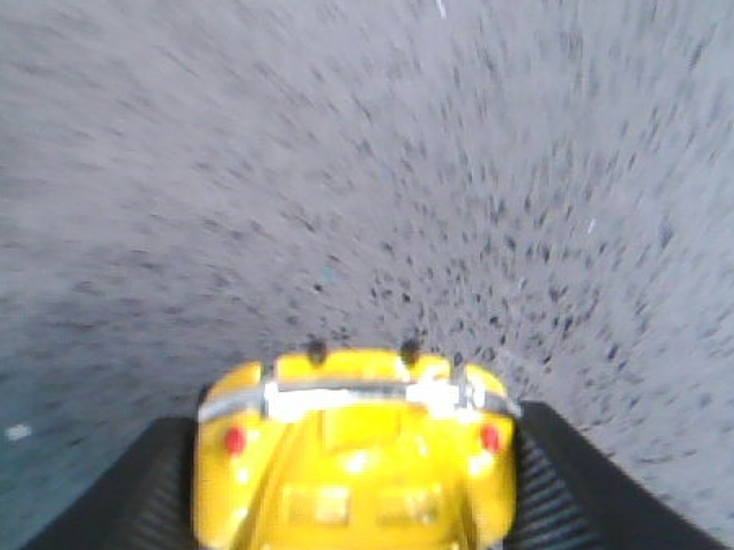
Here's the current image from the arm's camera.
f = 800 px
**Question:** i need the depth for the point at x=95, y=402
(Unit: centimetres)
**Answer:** The depth is 23.0 centimetres.

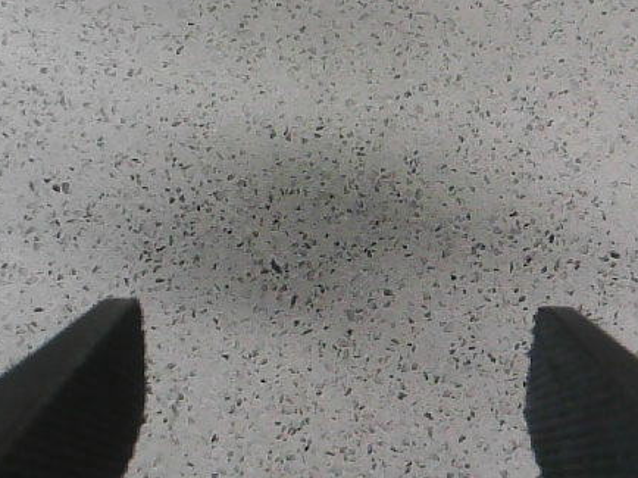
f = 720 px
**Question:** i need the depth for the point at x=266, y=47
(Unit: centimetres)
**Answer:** The depth is 27.8 centimetres.

